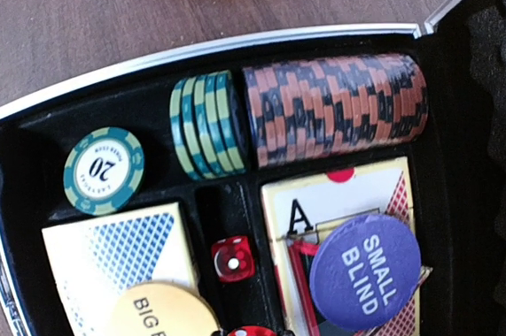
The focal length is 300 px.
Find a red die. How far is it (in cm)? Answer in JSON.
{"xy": [233, 260], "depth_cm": 11.7}
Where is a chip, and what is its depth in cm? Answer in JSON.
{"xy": [104, 171], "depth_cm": 11.6}
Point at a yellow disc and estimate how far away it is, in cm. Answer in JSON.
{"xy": [160, 328], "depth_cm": 10.7}
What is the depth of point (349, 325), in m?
0.102
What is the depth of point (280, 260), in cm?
11.5
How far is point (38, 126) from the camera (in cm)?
10.9
